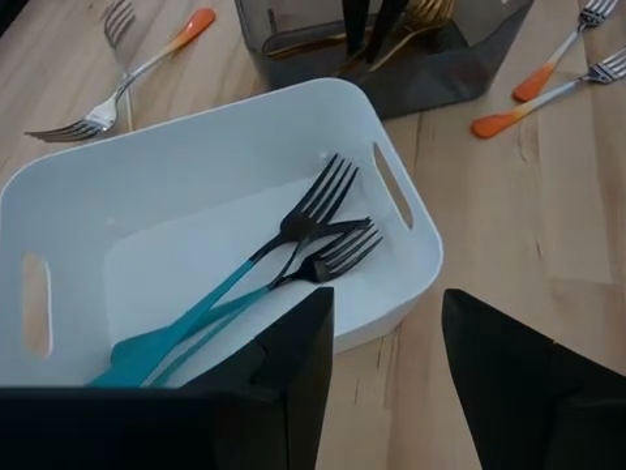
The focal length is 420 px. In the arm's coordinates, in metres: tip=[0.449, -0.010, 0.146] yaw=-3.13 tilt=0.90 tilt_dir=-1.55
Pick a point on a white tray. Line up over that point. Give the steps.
White tray: pixel (198, 124)
Spot straight below the gripper: (381, 412)
Error right in the picture ~ -0.098 m
Error up in the picture ~ 0.136 m
Picture right, in the arm's axes = (cos(yaw), sin(yaw)) = (cos(-3.13), sin(-3.13)) = (-1.000, -0.012)
Picture up, in the arm's axes = (-sin(yaw), cos(yaw)) = (0.012, -1.000)
Move = error right * picture right + error up * picture up = -0.098 * (-1.000, -0.012) + 0.136 * (0.012, -1.000) = (0.100, -0.135) m
Goal = tip + move = (0.449, -0.010) + (0.100, -0.135) = (0.549, -0.145) m
Distance to move = sqrt(0.100**2 + (-0.135)**2) = 0.168 m
Already lined up (within 0.02 m)? 0.168 >= 0.02, so no
